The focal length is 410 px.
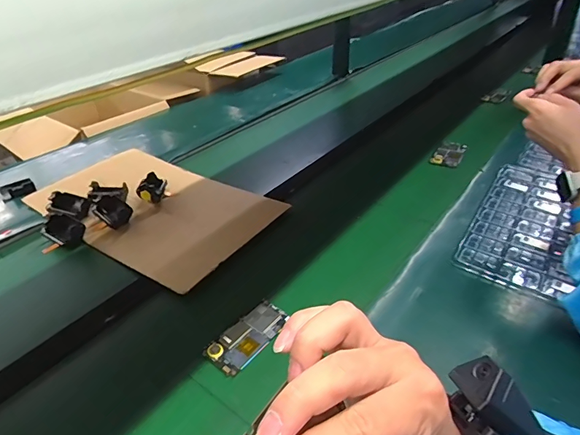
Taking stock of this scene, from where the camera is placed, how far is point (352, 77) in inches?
65.51

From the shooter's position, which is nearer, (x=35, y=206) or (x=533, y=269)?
(x=533, y=269)

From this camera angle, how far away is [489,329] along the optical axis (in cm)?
58.4

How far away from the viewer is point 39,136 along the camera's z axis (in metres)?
1.222

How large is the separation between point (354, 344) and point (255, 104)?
125.7cm

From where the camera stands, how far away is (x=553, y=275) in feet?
2.128

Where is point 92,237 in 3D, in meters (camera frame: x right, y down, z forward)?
(-0.381, 0.039, 0.792)

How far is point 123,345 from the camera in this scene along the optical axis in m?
0.624

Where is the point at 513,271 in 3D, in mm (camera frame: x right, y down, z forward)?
(361, 86, 662)

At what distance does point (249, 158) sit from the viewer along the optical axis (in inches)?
42.19

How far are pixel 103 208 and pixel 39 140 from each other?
1.965 feet

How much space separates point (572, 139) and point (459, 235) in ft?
0.752

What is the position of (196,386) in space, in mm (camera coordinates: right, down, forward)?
(-119, 216, 526)

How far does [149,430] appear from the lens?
485 millimetres

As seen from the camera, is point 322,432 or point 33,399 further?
point 33,399

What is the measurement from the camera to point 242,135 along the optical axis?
120.9cm

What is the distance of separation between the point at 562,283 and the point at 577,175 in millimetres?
186

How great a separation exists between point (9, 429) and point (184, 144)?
0.807m

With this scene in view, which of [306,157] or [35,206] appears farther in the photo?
[306,157]

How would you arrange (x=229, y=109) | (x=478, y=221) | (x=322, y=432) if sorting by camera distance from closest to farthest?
(x=322, y=432)
(x=478, y=221)
(x=229, y=109)

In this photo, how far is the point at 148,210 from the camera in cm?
86.0

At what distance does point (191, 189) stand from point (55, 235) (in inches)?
10.99

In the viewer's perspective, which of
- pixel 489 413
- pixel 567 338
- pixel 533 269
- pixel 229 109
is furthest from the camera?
pixel 229 109
